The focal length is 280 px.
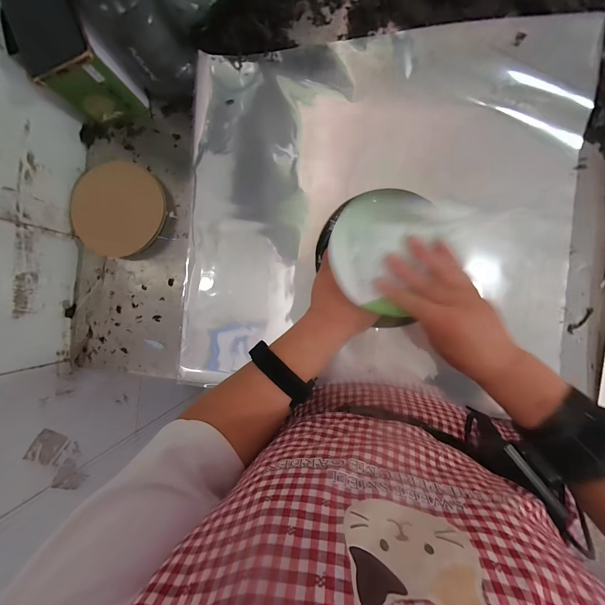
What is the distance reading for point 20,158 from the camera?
36.5 cm

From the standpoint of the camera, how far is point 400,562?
5.47 inches

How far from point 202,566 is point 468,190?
497 millimetres

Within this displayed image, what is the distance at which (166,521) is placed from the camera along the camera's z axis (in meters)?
0.195

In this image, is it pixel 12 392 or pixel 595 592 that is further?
pixel 12 392

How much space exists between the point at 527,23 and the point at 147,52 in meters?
0.470

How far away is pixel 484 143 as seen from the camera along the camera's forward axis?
0.390 metres

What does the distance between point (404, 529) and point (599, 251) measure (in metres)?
0.431

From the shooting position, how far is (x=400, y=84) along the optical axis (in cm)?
40.2

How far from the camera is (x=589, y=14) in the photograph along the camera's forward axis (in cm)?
33.1

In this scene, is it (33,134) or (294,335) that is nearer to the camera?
(294,335)

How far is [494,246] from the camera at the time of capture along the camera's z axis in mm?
405

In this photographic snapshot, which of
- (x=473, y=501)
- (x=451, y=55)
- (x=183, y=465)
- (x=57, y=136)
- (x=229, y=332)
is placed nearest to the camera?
(x=473, y=501)

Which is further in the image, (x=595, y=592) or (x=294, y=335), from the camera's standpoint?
(x=294, y=335)

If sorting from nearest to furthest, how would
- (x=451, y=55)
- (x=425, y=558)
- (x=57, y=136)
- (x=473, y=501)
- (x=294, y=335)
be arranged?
1. (x=425, y=558)
2. (x=473, y=501)
3. (x=294, y=335)
4. (x=451, y=55)
5. (x=57, y=136)

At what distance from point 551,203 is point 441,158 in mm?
155

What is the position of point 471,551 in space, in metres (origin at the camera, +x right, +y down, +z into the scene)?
(0.087, 0.128, 0.145)

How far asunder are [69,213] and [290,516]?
524 millimetres

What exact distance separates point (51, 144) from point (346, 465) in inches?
22.01

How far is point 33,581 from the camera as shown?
16.5 centimetres

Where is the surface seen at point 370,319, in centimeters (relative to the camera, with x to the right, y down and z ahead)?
(8.0, 1.9, 33.0)

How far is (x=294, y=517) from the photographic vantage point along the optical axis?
0.508 feet

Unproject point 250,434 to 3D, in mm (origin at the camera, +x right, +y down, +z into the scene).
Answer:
(-47, 120, 256)
